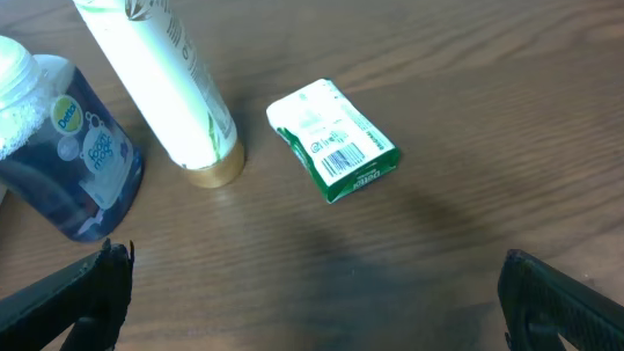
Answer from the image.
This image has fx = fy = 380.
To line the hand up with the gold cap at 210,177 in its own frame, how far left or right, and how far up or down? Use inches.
left: 2.8 in; down: 2.3 in
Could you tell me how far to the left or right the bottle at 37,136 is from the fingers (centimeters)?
left: 14.7 cm
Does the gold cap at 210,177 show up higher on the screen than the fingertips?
yes
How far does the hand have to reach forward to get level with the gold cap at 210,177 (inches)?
approx. 6.0 in
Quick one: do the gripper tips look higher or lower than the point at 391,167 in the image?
lower
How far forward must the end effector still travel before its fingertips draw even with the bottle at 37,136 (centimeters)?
approx. 10.8 cm
